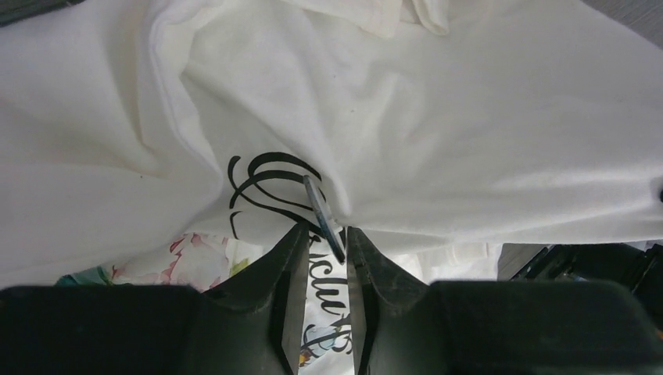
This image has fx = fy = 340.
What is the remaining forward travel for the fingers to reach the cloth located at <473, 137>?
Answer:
4.2 centimetres
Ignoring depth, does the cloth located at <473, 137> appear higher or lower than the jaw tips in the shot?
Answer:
higher
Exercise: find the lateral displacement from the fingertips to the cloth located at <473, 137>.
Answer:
right 7.3 centimetres
